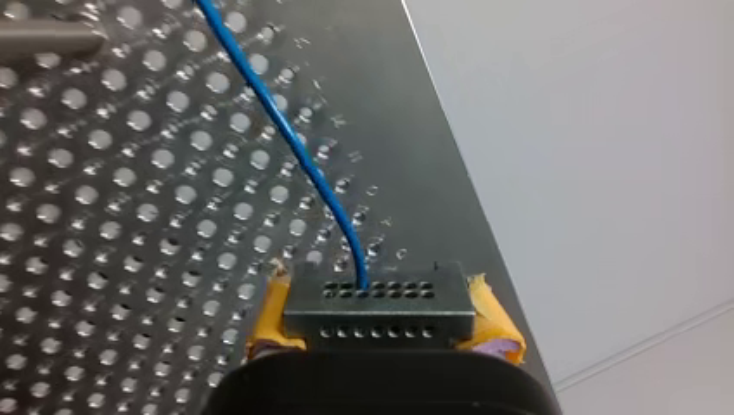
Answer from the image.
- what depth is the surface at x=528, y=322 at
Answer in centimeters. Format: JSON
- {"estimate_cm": 31.4}
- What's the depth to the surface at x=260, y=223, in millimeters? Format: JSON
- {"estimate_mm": 266}
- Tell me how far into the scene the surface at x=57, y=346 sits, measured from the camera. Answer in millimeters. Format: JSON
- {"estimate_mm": 273}
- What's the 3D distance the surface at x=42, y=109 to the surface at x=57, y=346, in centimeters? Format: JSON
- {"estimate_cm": 12.3}
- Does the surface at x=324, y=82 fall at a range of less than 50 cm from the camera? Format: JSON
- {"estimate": true}
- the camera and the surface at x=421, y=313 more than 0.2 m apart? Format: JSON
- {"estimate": false}
